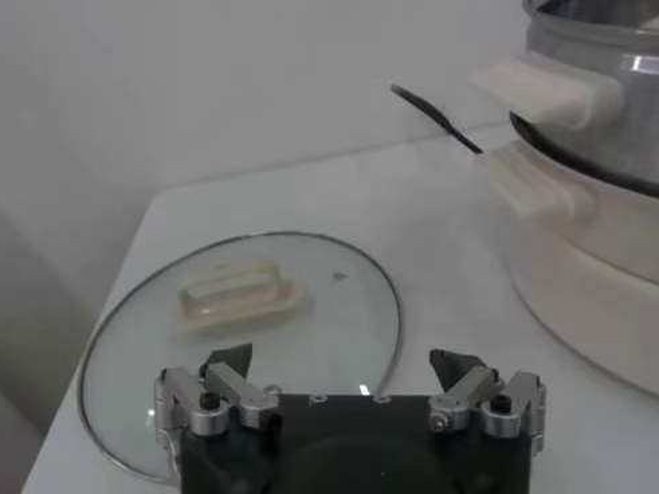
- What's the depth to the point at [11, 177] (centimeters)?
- 60.2cm.
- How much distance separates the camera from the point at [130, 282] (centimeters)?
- 46.8cm.
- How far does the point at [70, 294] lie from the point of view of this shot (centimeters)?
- 72.2cm.
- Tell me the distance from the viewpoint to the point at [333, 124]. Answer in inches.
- 25.0in.
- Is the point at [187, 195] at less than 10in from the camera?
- No.
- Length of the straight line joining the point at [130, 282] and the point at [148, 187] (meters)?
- 0.222m.
